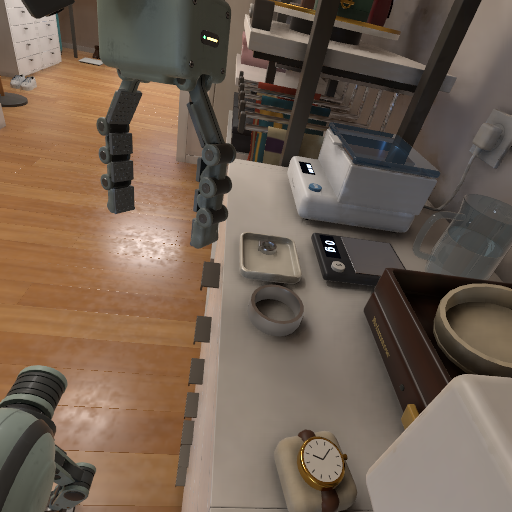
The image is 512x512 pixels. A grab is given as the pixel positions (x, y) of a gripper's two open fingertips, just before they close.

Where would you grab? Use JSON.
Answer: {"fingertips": [[239, 302], [309, 325]]}

